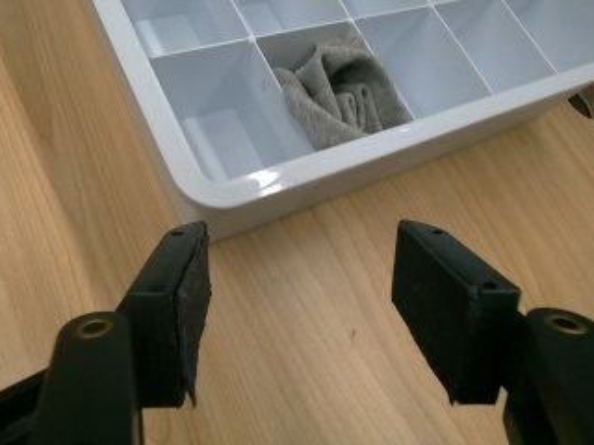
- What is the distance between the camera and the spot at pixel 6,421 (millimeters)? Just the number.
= 58
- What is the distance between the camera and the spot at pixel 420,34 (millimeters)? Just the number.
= 257
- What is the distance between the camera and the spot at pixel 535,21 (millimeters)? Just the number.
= 312
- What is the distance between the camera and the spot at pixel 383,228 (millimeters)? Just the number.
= 241
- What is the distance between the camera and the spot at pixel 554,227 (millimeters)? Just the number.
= 284
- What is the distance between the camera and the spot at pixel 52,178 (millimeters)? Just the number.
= 191
